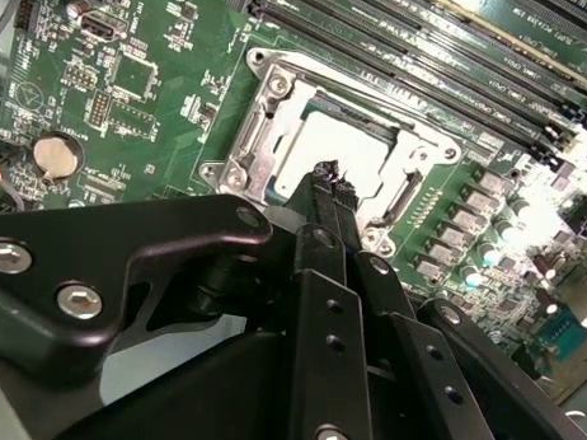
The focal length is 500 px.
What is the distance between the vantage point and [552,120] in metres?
0.215

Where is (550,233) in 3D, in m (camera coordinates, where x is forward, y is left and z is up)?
(0.243, -0.124, -0.006)

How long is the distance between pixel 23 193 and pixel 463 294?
0.743ft

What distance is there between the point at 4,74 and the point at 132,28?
0.241 feet

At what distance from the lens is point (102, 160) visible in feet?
0.762

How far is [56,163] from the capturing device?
0.745ft

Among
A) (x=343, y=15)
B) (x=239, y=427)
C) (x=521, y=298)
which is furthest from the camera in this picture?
(x=521, y=298)

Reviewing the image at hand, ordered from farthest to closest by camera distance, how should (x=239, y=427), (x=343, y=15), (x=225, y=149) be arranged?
(x=225, y=149)
(x=343, y=15)
(x=239, y=427)

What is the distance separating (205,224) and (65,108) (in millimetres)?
153

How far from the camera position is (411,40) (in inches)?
7.95

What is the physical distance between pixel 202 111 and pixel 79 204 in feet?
0.276

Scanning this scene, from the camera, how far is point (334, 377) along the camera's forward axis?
0.252 feet

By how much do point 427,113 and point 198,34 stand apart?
101mm

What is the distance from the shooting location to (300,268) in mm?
107

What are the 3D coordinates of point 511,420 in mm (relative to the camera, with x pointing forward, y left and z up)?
(98, -43, -39)

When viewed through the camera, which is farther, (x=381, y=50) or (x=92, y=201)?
(x=92, y=201)

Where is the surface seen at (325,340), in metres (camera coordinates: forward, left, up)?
(0.085, -0.005, -0.020)

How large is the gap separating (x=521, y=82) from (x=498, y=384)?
0.149m

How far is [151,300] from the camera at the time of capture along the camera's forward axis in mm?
95

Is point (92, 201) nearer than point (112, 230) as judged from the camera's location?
No

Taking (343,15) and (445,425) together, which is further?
(343,15)

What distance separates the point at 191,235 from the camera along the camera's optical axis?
9.7 cm

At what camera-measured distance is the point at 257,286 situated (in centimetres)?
11.3
